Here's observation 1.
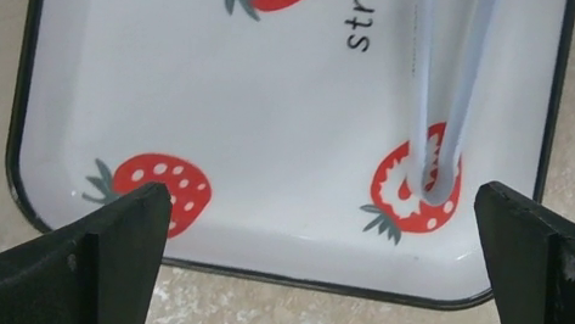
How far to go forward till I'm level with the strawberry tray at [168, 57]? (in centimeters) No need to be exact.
12 cm
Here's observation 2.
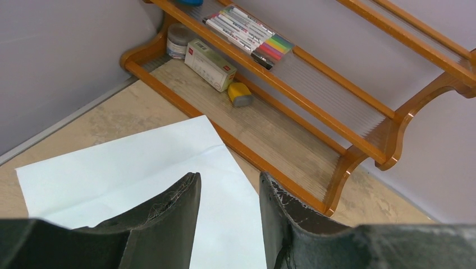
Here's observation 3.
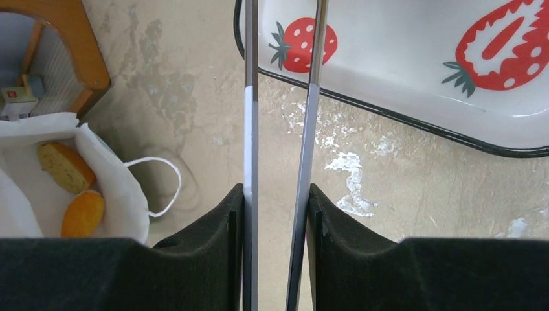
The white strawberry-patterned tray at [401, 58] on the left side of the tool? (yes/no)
No
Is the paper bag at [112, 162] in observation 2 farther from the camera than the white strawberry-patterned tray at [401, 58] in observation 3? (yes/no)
Yes
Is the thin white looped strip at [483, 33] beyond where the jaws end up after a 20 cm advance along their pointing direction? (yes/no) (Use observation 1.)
No
